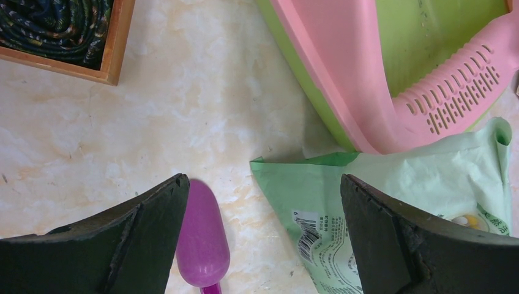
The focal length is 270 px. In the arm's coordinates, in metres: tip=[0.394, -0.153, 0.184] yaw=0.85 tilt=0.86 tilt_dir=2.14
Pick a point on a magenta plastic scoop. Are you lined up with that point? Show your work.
Magenta plastic scoop: at (202, 247)
Going straight down, the gripper lands at: (219, 156)
Error right in the picture ≈ -0.023 m
Error up in the picture ≈ -0.095 m
Picture right, in the arm's axes = (cos(yaw), sin(yaw)) = (cos(0.85), sin(0.85)) = (0.660, 0.751)
Picture up, in the arm's axes = (-sin(yaw), cos(yaw)) = (-0.751, 0.660)
Move = error right * picture right + error up * picture up = -0.023 * (0.660, 0.751) + (-0.095) * (-0.751, 0.660) = (0.056, -0.080) m
Target = tip + move = (0.394, -0.153) + (0.056, -0.080) = (0.450, -0.233) m
Length of the move = sqrt(0.056^2 + (-0.080)^2) = 0.098 m
Lined up (within 0.02 m)? 0.098 >= 0.02, so no
